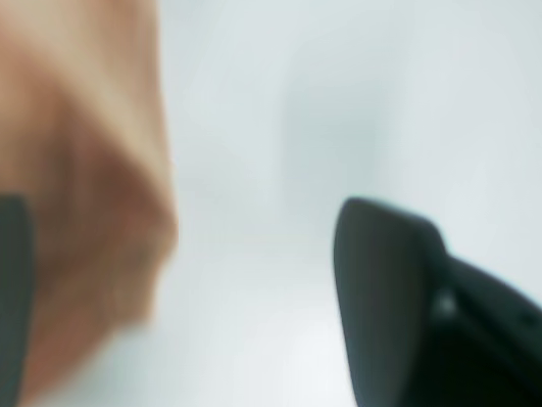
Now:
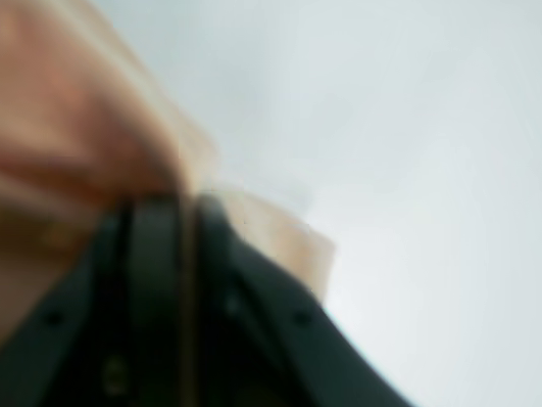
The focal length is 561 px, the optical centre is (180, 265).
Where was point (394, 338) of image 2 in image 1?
[322, 359]
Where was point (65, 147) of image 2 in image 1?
out of view
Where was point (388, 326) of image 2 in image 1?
[314, 346]
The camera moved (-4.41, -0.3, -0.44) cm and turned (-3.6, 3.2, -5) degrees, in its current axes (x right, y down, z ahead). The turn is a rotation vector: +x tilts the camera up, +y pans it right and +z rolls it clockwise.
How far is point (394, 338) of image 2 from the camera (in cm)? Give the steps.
Same point in image 1: (322, 359)
Lens distortion: small
Without the rotation = (322, 359) rotated by (3.6, -3.2, 5) degrees = (281, 333)
Disparity in x = 281 - 394 = -113 px
Pixels from centre = 281 - 180 = 101 px
Depth = (focal length * move right - pixels from centre * move ahead) / disparity = (561 * (-4.41) - 101 * (-0.44)) / (-113) = (-2474.01 - (-44.44)) / (-113) = -2429.57 / (-113) = 21.5 cm
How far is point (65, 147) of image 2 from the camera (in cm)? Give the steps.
Same point in image 1: out of view, so can't triangulate
Depth ~ 13.0 cm
